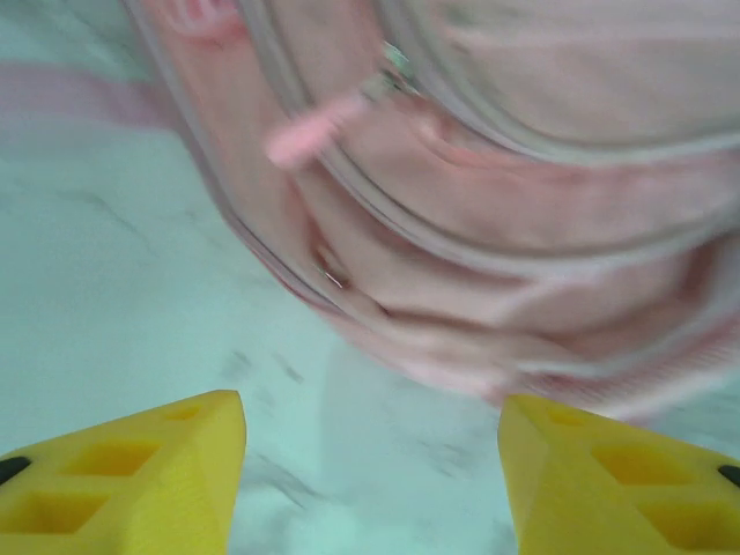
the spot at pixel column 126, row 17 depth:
0.21 metres.
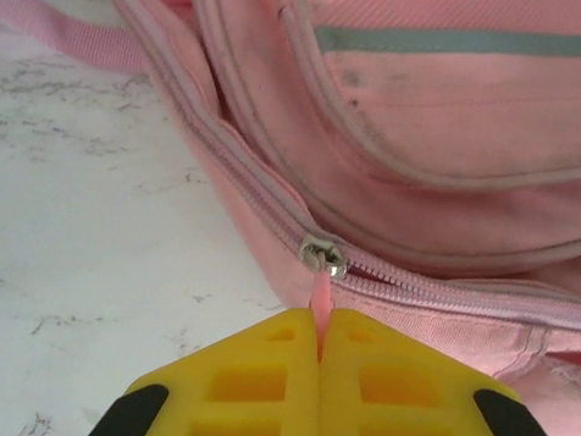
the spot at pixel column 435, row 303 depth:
0.13 metres.
